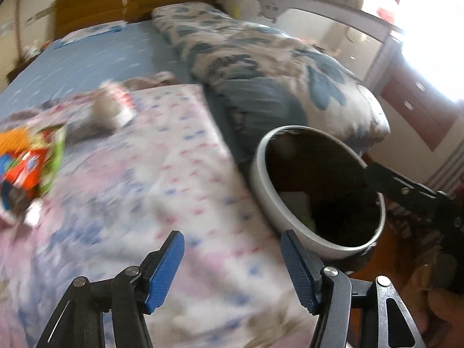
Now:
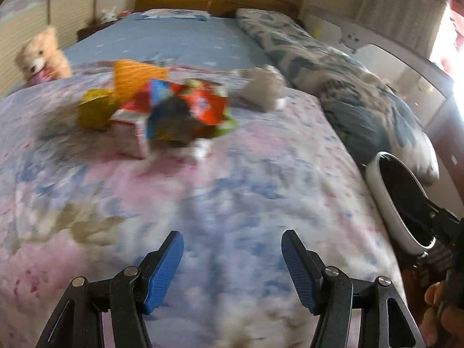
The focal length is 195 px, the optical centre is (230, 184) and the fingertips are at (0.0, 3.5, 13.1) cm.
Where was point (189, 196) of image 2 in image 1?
[35, 255]
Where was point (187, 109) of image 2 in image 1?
[13, 181]
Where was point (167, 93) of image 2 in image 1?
[8, 166]
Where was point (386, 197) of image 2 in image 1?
[269, 197]
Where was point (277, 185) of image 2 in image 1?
[100, 226]
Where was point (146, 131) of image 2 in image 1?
[3, 206]
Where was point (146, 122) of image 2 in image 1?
[0, 200]
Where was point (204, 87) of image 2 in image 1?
[43, 138]
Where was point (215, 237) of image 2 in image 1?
[51, 290]
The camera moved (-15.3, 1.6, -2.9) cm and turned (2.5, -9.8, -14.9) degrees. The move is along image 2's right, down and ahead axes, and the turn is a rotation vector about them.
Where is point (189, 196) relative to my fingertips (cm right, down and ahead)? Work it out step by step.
Match in image 1: (35, 255)
Lens distortion: too large to triangulate
Depth by eye ≈ 17.0 cm
Right of the camera = (x - centre x) × depth / focal length = (189 - 230) × 17.0 / 195 = -3.6 cm
Down from the camera = (y - centre y) × depth / focal length = (196 - 184) × 17.0 / 195 = 1.0 cm
Offset = (right, down, depth) - fingertips = (-3.6, 1.0, 17.0) - (0.0, 3.5, 13.1) = (-3.6, -2.5, 3.9) cm
Between the fingers? no
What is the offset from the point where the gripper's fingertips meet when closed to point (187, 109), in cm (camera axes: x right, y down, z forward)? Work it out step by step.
Match in image 1: (13, 181)
Lens distortion: too large to triangulate
Depth by eye ≈ 16.3 cm
Right of the camera ≈ -3.9 cm
Down from the camera ≈ -6.7 cm
Offset = (right, down, depth) - fingertips = (-3.9, -6.7, 16.3) - (0.0, 3.5, 13.1) = (-3.9, -10.2, 3.2) cm
Between the fingers? no
